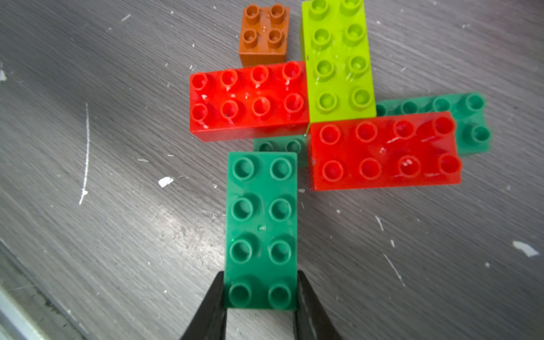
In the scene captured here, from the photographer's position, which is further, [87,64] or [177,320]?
[87,64]

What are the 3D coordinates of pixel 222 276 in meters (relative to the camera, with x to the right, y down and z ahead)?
(-0.018, 0.045, 0.087)

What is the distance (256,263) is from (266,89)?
0.08 metres

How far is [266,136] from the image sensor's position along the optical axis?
0.361 feet

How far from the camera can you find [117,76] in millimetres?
158

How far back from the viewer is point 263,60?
0.401 feet

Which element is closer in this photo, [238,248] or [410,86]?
[238,248]

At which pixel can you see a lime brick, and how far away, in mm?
(338, 59), 91 mm

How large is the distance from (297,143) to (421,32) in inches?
4.54

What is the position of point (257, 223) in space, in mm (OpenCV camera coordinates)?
(-2, 20, 80)

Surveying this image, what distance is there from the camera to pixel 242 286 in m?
0.08

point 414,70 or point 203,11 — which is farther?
point 203,11

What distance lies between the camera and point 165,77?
0.498 ft

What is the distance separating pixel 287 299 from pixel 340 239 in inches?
2.37

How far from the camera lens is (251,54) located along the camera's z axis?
4.66 inches

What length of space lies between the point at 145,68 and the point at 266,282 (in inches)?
6.78

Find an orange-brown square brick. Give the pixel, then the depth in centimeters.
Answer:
[263,32], 11.9 centimeters

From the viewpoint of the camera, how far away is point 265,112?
9.3cm

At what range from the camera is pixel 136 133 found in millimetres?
150
